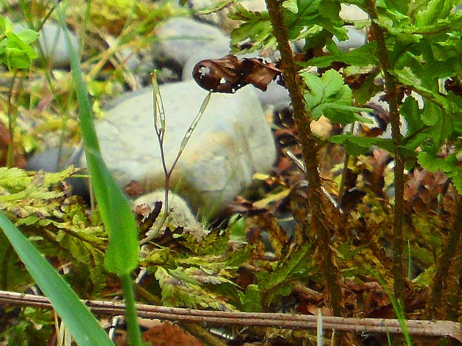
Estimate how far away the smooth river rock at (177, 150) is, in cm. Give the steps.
Endpoints: (99, 146), (276, 146)
Actual size: about 5.9 cm
Size in the image = 276 - 99 = 177 px
Focal length: about 10600 px
Distance from the camera = focal length * actual size / size in the image = 10600 * 5.9 / 177 = 353.3 cm
